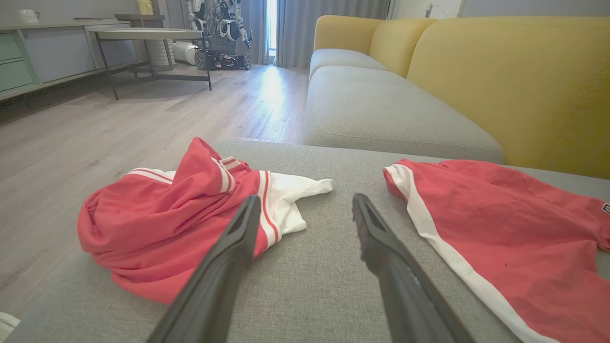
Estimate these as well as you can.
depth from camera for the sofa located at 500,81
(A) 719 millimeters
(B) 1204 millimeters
(A) 719 millimeters
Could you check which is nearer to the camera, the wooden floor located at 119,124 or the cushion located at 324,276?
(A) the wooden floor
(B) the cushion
(B) the cushion
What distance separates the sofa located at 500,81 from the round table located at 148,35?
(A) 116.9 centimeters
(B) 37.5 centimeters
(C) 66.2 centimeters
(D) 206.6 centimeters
(D) 206.6 centimeters
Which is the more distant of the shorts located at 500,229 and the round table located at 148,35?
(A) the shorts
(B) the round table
(B) the round table
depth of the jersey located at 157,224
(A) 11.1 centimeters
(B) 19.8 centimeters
(B) 19.8 centimeters
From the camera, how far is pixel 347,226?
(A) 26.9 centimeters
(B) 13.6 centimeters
(A) 26.9 centimeters
